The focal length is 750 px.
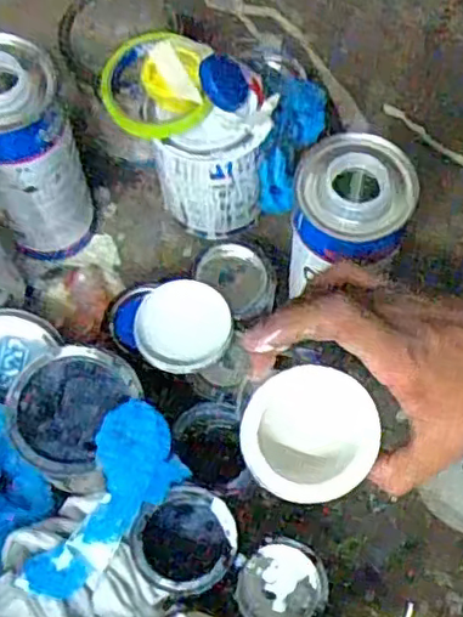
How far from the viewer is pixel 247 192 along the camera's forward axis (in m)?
0.67

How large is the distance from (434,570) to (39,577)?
1.039 ft

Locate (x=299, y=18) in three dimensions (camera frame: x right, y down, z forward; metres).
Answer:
(0.075, -0.313, 0.828)

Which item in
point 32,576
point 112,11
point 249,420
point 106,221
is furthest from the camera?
point 106,221

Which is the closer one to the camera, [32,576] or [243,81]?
[32,576]

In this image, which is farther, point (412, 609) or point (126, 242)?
point (126, 242)

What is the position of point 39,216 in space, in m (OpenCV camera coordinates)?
(-0.162, -0.077, 0.648)

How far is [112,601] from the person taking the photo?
0.55m

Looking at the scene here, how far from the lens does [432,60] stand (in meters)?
0.80

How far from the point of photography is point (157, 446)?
20.55 inches

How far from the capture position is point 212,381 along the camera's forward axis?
594 mm

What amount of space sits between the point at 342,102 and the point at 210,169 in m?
0.24

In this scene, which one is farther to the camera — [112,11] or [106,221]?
[106,221]

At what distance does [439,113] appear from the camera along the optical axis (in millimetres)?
783

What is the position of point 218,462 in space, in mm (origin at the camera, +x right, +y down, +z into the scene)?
(-10, 120, 579)

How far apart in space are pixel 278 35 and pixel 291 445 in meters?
0.53

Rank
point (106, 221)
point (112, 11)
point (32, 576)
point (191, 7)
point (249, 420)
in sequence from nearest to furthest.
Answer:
point (249, 420) < point (32, 576) < point (112, 11) < point (106, 221) < point (191, 7)

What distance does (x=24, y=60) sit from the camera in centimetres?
56.5

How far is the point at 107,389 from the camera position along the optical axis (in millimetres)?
569

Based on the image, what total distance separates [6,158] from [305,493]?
33.5 cm

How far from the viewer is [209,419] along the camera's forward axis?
586 millimetres

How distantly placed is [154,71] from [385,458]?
14.33 inches

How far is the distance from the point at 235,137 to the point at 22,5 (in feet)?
1.20
